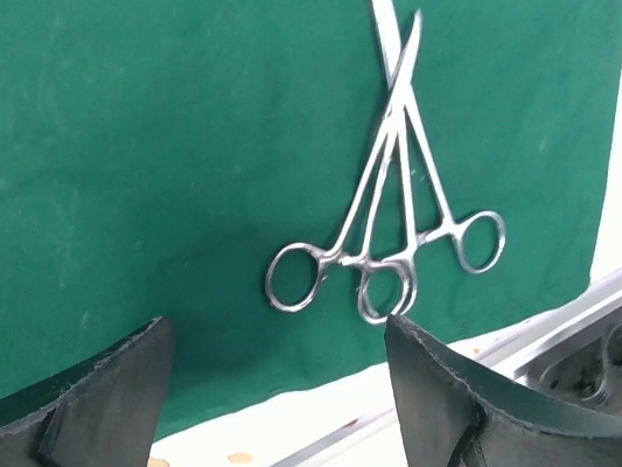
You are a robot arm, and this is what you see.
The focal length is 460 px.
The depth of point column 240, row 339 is 18.4 centimeters.
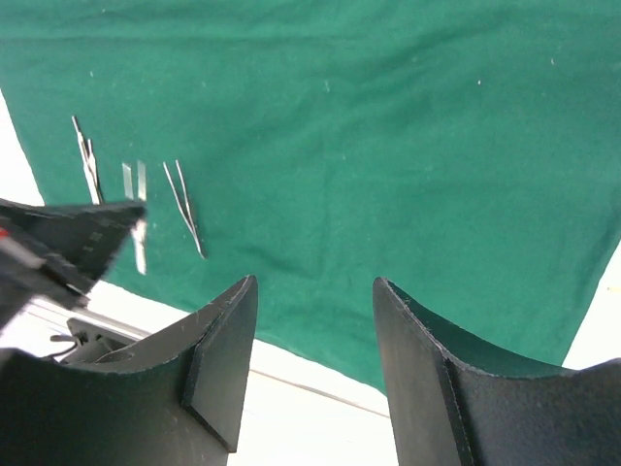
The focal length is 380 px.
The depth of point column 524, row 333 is 26.3 centimeters.
